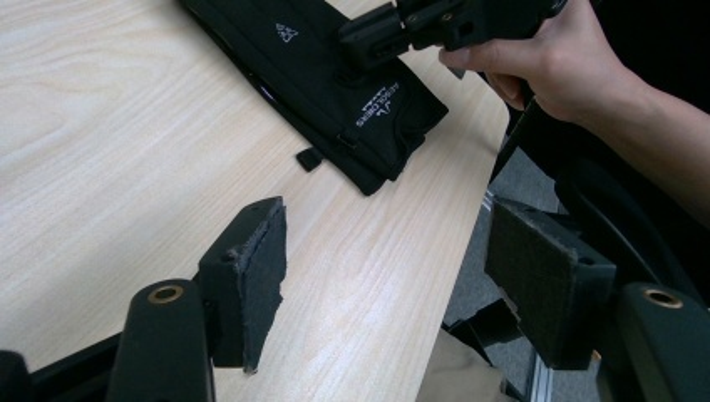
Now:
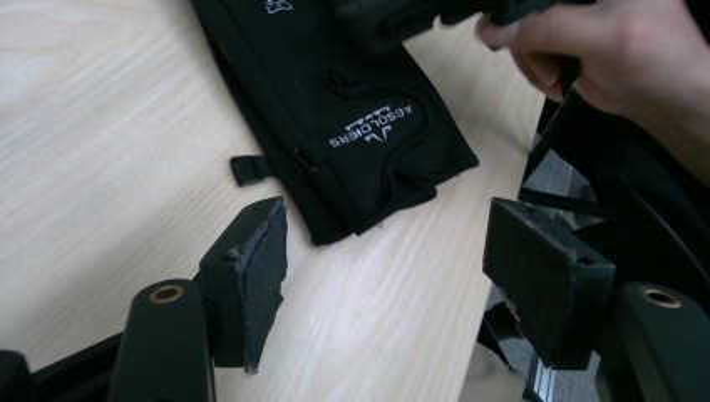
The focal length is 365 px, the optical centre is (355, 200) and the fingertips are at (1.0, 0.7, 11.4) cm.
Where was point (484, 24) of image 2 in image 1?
[443, 51]
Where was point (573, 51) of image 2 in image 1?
[511, 71]
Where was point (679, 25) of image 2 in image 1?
[595, 54]
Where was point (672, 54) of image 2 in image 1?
[589, 75]
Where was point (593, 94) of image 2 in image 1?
[546, 105]
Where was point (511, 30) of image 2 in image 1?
[464, 56]
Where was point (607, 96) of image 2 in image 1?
[553, 106]
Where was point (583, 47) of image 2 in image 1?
[518, 69]
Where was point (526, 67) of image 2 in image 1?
[494, 84]
